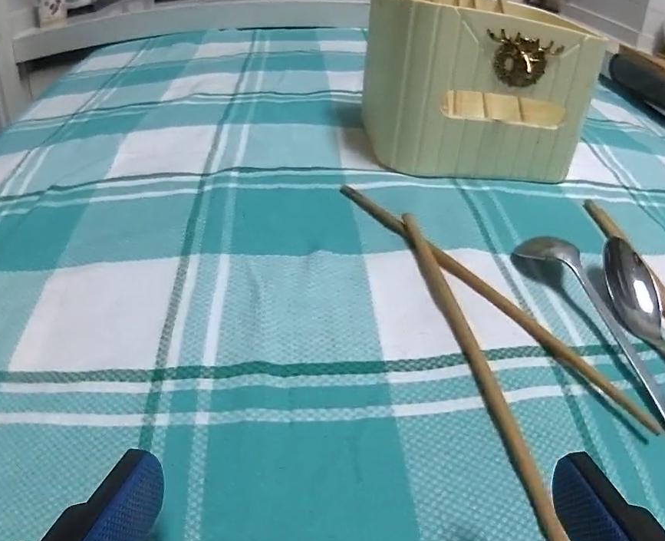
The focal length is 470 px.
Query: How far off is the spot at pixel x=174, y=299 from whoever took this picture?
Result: 22 cm
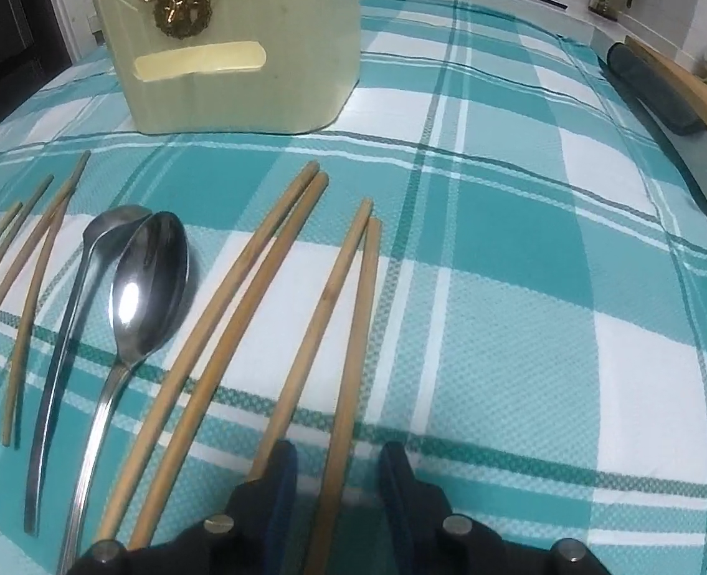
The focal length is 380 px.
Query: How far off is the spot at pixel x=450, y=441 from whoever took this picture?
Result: 12 cm
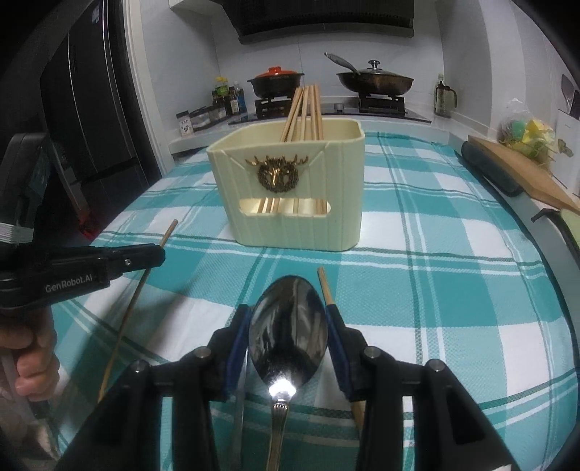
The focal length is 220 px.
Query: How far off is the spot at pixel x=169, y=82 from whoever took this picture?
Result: 64 cm
